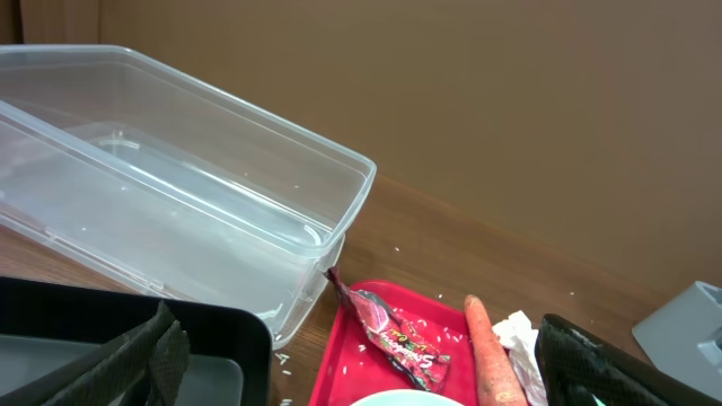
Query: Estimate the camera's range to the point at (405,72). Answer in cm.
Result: 55.1
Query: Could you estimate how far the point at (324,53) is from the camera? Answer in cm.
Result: 55.7
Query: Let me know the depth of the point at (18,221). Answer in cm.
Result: 28.1
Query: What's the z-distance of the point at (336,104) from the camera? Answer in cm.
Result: 58.9
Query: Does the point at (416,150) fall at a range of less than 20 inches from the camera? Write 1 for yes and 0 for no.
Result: 0
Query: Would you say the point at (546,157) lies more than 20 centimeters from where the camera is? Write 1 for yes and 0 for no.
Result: 1
